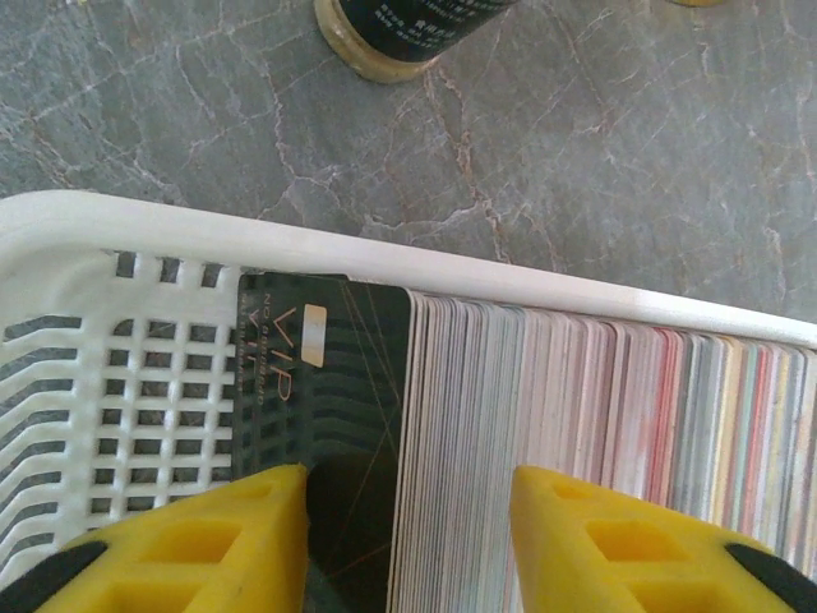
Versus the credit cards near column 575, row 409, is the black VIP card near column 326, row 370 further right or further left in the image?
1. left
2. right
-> 1
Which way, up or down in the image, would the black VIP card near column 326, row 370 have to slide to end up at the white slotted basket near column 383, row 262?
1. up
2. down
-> 1
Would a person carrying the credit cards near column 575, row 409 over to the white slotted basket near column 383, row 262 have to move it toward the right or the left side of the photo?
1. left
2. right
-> 1
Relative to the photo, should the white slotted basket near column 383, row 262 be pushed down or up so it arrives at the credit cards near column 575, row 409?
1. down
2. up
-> 1
